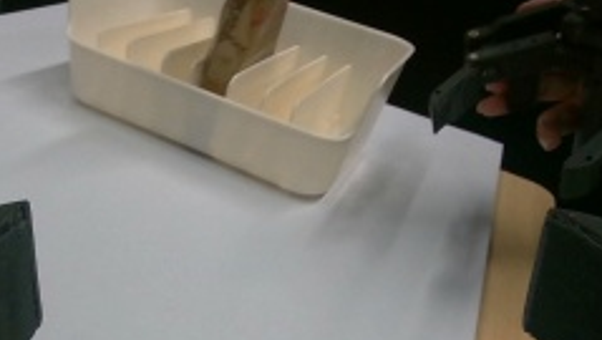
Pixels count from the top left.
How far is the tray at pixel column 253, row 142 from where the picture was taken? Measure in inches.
14.1 in.
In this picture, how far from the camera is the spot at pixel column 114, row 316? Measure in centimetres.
23.4 cm.
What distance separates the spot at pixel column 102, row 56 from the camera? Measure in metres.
0.370 m.
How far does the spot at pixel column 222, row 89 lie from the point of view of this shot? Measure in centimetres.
39.3 cm.
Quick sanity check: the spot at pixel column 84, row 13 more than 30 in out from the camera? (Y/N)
N.
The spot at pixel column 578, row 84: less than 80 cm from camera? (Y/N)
Y.
